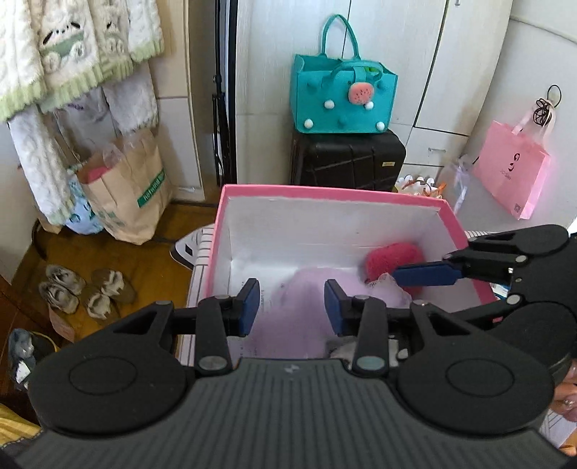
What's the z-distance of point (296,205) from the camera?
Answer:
Around 22.2 centimetres.
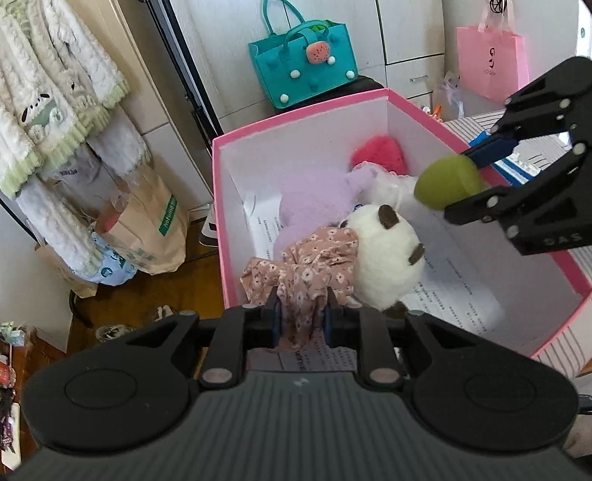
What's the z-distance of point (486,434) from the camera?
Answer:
Around 3.5 centimetres.
